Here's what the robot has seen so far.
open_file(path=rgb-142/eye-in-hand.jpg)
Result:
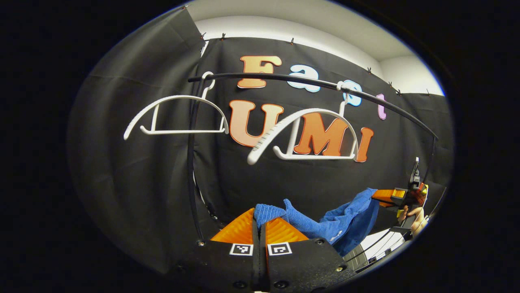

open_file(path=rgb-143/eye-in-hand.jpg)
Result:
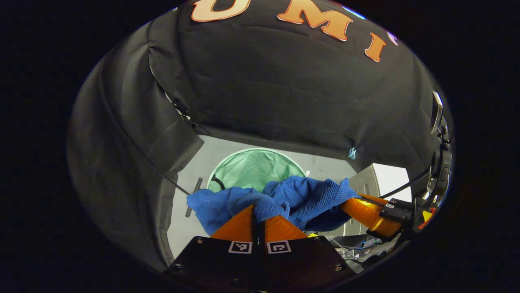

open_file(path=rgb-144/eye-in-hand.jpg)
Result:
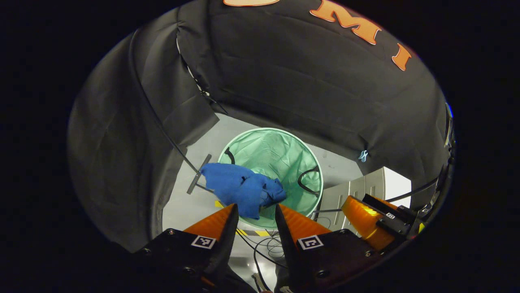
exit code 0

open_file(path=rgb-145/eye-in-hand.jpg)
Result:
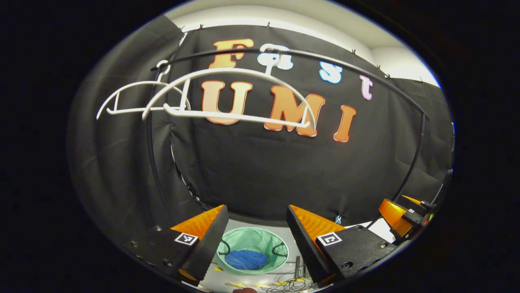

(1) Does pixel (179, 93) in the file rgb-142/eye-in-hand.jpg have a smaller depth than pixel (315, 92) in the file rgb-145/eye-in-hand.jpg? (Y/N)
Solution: Y.
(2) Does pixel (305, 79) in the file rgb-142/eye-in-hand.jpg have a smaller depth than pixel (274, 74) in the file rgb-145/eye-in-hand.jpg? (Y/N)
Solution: Y.
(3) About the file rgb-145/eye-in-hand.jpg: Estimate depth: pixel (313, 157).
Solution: 33 in.
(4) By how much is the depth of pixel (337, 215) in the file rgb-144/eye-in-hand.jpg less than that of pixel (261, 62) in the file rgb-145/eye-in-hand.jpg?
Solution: 5 in.
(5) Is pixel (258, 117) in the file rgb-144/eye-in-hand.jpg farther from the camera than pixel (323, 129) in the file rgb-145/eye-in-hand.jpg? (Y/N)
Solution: Y.
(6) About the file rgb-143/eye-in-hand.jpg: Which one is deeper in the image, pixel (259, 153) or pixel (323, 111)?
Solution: Pixel (323, 111).
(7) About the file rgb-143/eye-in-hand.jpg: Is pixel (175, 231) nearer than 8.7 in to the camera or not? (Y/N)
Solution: N.
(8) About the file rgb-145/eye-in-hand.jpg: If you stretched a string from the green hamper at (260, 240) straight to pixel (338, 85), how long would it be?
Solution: 48 in.
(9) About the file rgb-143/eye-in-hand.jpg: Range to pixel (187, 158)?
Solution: 34 in.
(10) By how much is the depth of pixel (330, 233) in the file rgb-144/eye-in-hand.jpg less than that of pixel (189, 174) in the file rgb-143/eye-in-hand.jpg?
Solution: 29 in.
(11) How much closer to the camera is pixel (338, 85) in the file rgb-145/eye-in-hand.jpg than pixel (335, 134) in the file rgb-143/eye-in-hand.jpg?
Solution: 10 in.
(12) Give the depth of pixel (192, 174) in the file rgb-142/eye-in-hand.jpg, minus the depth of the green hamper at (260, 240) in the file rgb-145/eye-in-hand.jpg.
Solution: -12 in.
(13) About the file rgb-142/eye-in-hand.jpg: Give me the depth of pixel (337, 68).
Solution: 26 in.
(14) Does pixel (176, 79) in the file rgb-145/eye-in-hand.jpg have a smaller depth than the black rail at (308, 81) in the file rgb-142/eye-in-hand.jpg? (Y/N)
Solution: N.
